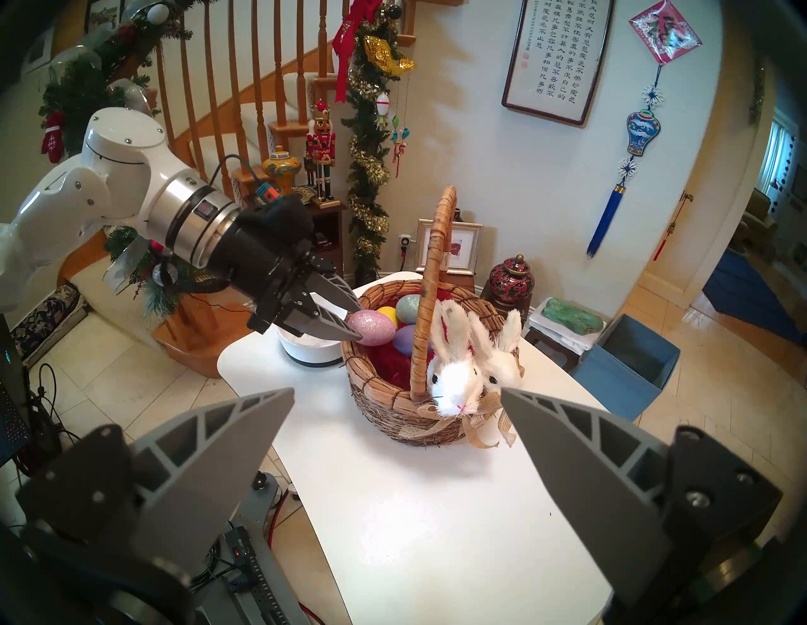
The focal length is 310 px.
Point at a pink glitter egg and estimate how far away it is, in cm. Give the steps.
Position in the image: (373, 328)
Endpoints: (366, 309), (378, 345)
Apparent size = √((378 - 366)² + (345 - 309)²) = 38 px
True size ≈ 4.3 cm
Depth = focal length × true size / apparent size = 310 × 4.3 / 38 = 35.1 cm
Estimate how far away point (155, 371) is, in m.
1.377
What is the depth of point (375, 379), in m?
0.327
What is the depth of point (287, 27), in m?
1.026
